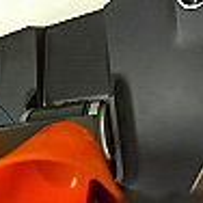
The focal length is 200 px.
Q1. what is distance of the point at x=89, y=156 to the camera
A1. 12.2 centimeters.

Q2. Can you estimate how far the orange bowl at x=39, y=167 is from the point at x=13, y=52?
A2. 43.3 centimeters.

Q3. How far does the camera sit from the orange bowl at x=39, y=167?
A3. 18.3 centimeters.

